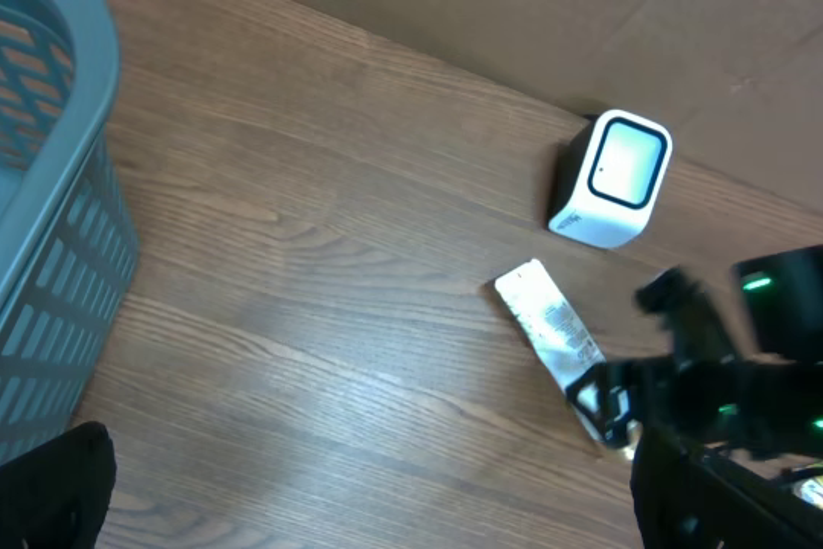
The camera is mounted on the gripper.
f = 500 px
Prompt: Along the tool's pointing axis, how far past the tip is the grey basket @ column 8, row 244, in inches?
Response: about 4.3 in

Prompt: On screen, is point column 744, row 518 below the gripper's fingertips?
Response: yes

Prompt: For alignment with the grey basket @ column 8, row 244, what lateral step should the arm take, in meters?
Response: left by 0.141 m

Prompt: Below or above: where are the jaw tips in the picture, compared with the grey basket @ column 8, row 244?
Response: below

